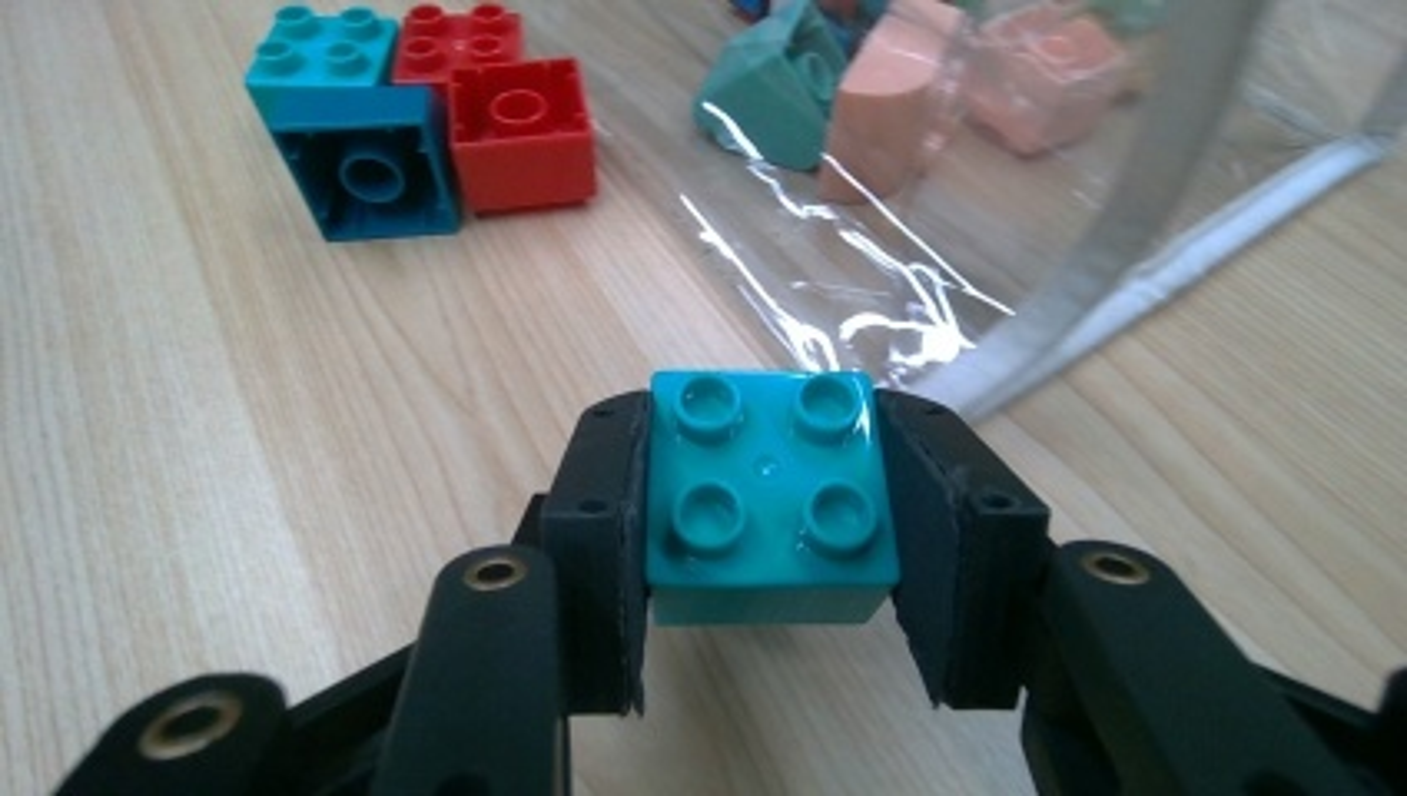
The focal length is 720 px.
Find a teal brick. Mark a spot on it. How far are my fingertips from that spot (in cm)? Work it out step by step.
Where the fingertips would meet: at (759, 453), depth: about 11.2 cm
Teal brick: at (768, 525), depth: about 9.0 cm
Forward = object depth - fingertip depth = 9.0 - 11.2 = -2.2 cm
Right of the fingertips: about -0.1 cm
Down from the fingertips: about 0.7 cm
Total distance = sqrt(forward^2 + right^2 + down^2) = sqrt((-2.2)^2 + (-0.1)^2 + 0.7^2) = 2.3 cm
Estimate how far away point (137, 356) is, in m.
0.15
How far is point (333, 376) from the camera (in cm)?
15.1
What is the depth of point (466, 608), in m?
0.06
